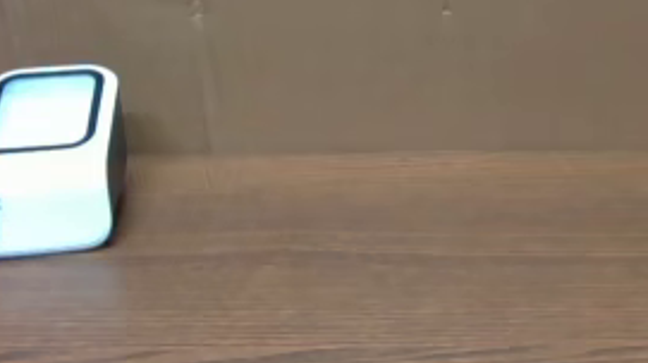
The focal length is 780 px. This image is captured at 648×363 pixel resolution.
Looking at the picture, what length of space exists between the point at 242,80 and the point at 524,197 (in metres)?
0.246

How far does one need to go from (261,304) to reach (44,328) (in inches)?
4.68

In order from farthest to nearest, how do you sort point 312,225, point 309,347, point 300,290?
point 312,225 > point 300,290 > point 309,347

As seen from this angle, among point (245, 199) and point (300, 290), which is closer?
point (300, 290)

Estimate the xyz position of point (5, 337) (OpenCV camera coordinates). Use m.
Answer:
(-0.171, 0.085, 0.450)

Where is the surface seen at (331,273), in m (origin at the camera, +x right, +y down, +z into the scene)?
(0.006, 0.057, 0.485)

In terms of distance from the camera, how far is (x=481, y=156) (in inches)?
24.93

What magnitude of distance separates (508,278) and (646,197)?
0.157 metres

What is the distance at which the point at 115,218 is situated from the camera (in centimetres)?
56.9

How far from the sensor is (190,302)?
46.9cm

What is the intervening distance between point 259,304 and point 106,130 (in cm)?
16.6

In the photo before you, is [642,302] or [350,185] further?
[350,185]

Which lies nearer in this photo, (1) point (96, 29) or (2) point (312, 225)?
(2) point (312, 225)

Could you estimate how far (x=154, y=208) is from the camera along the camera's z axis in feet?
1.915

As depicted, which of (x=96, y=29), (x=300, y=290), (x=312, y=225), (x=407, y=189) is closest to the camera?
(x=300, y=290)

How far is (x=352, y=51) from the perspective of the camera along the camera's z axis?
62.1 cm

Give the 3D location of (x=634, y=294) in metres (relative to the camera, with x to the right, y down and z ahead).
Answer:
(0.184, 0.067, 0.441)

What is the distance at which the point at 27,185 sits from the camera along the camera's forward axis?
19.96 inches

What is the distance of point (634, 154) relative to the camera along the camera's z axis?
61.5cm

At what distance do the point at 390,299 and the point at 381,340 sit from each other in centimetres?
3.9

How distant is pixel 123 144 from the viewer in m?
0.589

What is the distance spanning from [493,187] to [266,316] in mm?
216

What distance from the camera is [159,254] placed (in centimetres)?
52.1
